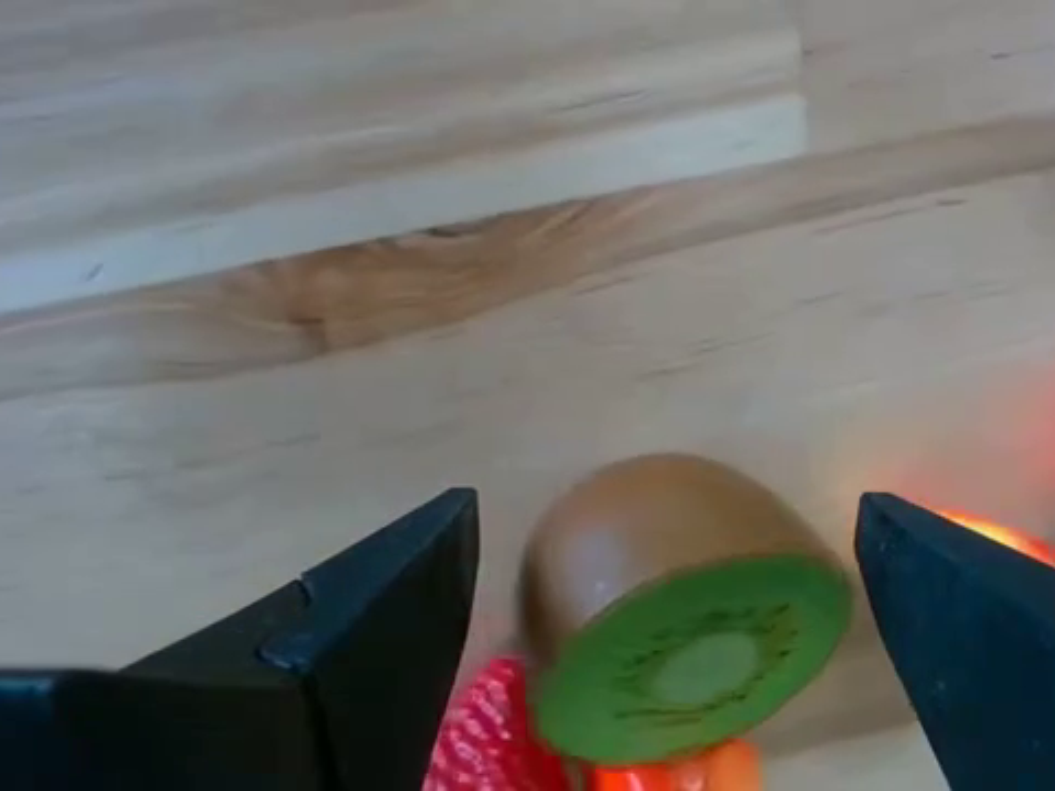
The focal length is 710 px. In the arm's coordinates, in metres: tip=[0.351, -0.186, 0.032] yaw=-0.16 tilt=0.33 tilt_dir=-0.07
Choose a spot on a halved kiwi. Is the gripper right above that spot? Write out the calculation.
Halved kiwi: pixel (686, 616)
Spot straight below the gripper: (665, 524)
Error right in the picture ~ -0.007 m (measured in the arm's xy plane; from this camera angle, the point appears right of the landing spot)
Error up in the picture ~ 0.001 m
Picture right, in the arm's axes = (cos(yaw), sin(yaw)) = (cos(-0.16), sin(-0.16)) = (0.987, -0.159)
Picture up, in the arm's axes = (-sin(yaw), cos(yaw)) = (0.159, 0.987)
Move = error right * picture right + error up * picture up = -0.007 * (0.987, -0.159) + 0.001 * (0.159, 0.987) = (-0.007, 0.002) m
Goal = tip + move = (0.351, -0.186) + (-0.007, 0.002) = (0.344, -0.184) m
Distance to move = sqrt((-0.007)**2 + 0.002**2) = 0.007 m
Lined up (within 0.02 m)? 0.007 < 0.02, so yes
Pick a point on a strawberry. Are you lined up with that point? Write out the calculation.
Strawberry: pixel (486, 737)
Spot straight below the gripper: (665, 524)
Error right in the picture ~ -0.029 m
Error up in the picture ~ -0.036 m
Picture right, in the arm's axes = (cos(yaw), sin(yaw)) = (cos(-0.16), sin(-0.16)) = (0.987, -0.159)
Picture up, in the arm's axes = (-sin(yaw), cos(yaw)) = (0.159, 0.987)
Move = error right * picture right + error up * picture up = -0.029 * (0.987, -0.159) + (-0.036) * (0.159, 0.987) = (-0.034, -0.031) m
Goal = tip + move = (0.351, -0.186) + (-0.034, -0.031) = (0.317, -0.217) m
Distance to move = sqrt((-0.034)**2 + (-0.031)**2) = 0.046 m
Lined up (within 0.02 m)? 0.046 >= 0.02, so no
